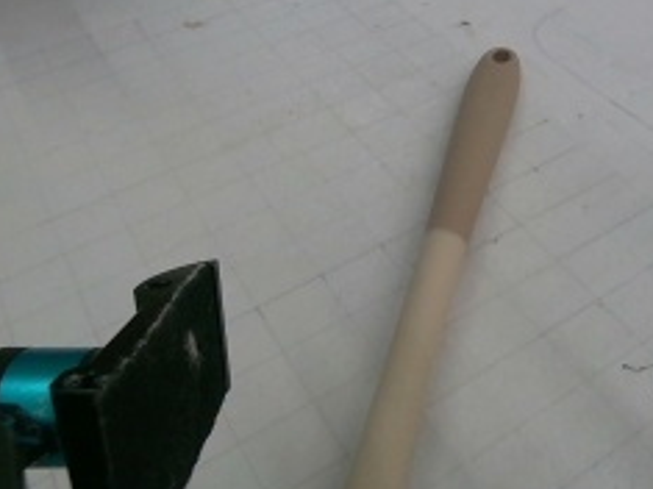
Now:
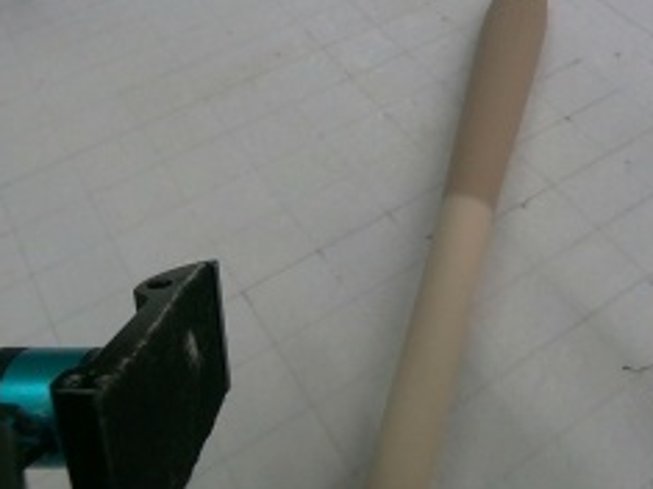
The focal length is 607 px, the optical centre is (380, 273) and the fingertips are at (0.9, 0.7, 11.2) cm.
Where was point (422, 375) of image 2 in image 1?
[404, 375]
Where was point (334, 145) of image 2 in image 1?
[337, 188]
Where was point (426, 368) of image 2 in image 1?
[408, 370]
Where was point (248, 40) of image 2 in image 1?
[265, 99]
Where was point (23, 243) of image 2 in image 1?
[71, 265]
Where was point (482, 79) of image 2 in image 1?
[462, 135]
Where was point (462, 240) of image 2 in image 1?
[440, 266]
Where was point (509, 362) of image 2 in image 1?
[479, 368]
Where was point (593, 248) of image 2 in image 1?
[552, 276]
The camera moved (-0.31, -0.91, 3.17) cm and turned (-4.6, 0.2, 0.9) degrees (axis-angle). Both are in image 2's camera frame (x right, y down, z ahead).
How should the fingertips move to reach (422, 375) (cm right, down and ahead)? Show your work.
Match in image 1: (404, 375)
Lens distortion: small
With the camera's turn undone = (404, 375) rotated by (4.6, -0.2, -0.9) degrees = (403, 325)
Disparity in y = 325 − 375 = -50 px
Pixels from centre = 325 − 273 = 52 px
Depth = (focal length × move down − pixels from centre × move ahead) ÷ disparity = (607 × (-0.91) − 52 × 3.17) ÷ (-50) = (-552.37 − 164.84) ÷ (-50) = -717.21 ÷ (-50) = 14.3 cm
Right of the camera = (x − centre x) × depth ÷ focal length = (422 − 380) × 14.3 ÷ 607 = 1.0 cm
Down from the camera = (y − centre y) × depth ÷ focal length = (375 − 273) × 14.3 ÷ 607 = 2.4 cm
From the fingertips = (right, down, depth) − fingertips = (1.0, 2.4, 14.3) − (0.9, 0.7, 11.2) = (0.1, 1.7, 3.1) cm
Would closing now pinch that exact spot? no
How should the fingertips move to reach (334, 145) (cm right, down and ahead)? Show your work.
Match in image 1: (337, 188)
Lens distortion: small
With the camera's turn undone = (337, 188) rotated by (4.6, -0.2, -0.9) degrees = (332, 138)
Disparity in y = 138 − 145 = -7 px, too small to triangulate
Estimated depth ≈ 19.5 cm
Right of the camera = (x − centre x) × depth ÷ focal length = (334 − 380) × 19.5 ÷ 607 = -1.5 cm
Down from the camera = (y − centre y) × depth ÷ focal length = (145 − 273) × 19.5 ÷ 607 = -4.1 cm
From the fingertips = (right, down, depth) − fingertips = (-1.5, -4.1, 19.5) − (0.9, 0.7, 11.2) = (-2.4, -4.8, 8.3) cm
Would closing now pinch that exact spot? no
